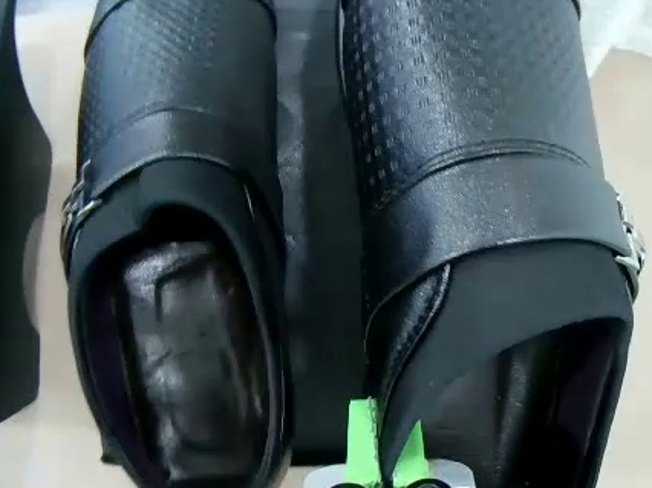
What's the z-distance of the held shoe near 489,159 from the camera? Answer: 111 millimeters
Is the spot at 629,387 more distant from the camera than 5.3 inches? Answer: yep
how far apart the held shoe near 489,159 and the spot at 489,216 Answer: 14 millimeters
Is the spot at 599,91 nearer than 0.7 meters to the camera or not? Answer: yep
